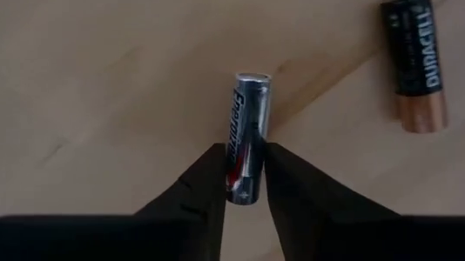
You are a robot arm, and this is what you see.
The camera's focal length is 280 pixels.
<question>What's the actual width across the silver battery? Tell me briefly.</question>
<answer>0.5 inches, roughly.</answer>
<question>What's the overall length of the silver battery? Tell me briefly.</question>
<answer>Best guess, 1.8 inches.</answer>
